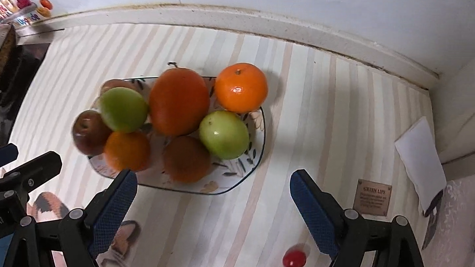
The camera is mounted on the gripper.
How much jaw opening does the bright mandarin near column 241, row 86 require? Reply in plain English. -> The bright mandarin near column 241, row 86 measures 6.1 cm across.
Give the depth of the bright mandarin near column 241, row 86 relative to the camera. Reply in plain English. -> The bright mandarin near column 241, row 86 appears at a camera distance of 21.8 cm.
